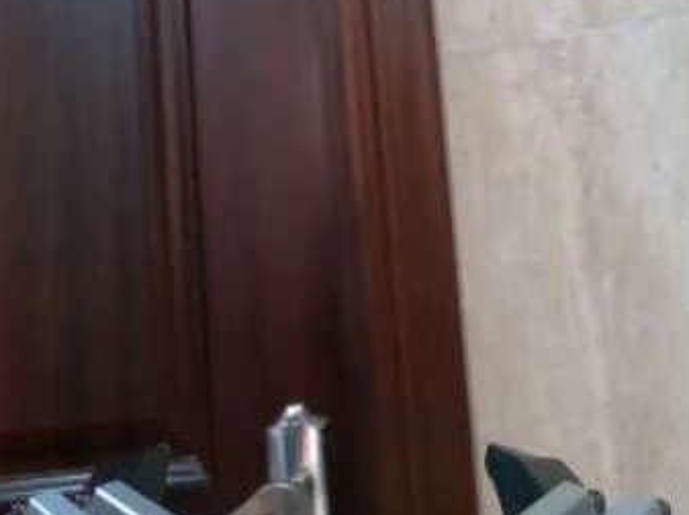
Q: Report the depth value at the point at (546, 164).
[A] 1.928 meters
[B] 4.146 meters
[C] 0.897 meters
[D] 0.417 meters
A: [D]
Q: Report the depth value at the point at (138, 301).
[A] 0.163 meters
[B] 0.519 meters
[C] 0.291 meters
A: [B]
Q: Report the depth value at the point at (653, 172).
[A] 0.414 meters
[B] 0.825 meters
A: [A]
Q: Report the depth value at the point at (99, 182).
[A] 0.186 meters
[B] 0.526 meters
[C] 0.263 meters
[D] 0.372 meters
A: [B]
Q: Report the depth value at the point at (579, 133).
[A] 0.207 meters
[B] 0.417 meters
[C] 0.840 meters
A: [B]
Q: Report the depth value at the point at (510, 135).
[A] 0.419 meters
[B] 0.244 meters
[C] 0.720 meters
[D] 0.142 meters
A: [A]
